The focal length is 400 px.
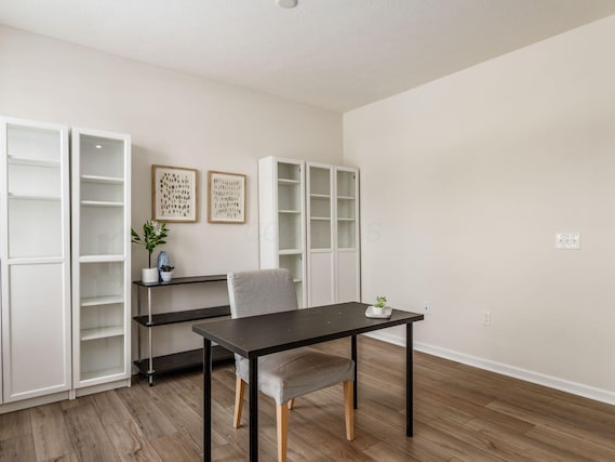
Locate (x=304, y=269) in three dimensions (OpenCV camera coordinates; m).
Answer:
(-0.03, 0.41, 4.16)

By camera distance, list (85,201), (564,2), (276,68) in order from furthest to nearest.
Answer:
(276,68)
(85,201)
(564,2)

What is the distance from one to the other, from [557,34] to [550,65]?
0.22m

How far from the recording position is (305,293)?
13.6 ft

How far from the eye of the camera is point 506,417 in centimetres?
251

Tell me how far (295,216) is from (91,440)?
2.63m

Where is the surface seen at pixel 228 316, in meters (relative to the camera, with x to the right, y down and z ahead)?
(-0.74, 0.80, 3.73)

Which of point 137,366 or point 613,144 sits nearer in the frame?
point 613,144

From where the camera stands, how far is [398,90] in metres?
4.07

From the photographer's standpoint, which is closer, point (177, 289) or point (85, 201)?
point (85, 201)

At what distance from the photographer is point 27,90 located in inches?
115

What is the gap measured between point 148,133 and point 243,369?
7.43ft

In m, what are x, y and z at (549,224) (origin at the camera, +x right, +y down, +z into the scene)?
(1.84, -0.05, 2.99)

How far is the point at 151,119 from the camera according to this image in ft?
11.4

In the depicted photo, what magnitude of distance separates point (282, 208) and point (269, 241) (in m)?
0.41

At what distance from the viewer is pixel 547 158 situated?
2.99 meters

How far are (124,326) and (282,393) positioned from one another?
1712mm

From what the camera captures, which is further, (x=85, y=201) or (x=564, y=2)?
(x=85, y=201)

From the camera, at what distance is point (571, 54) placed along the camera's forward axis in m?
2.86

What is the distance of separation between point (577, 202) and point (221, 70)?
10.2 feet

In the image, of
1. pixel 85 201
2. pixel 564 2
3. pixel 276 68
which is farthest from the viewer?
pixel 276 68

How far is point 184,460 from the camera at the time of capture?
2.06 m

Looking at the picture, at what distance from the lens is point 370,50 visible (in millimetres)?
3189
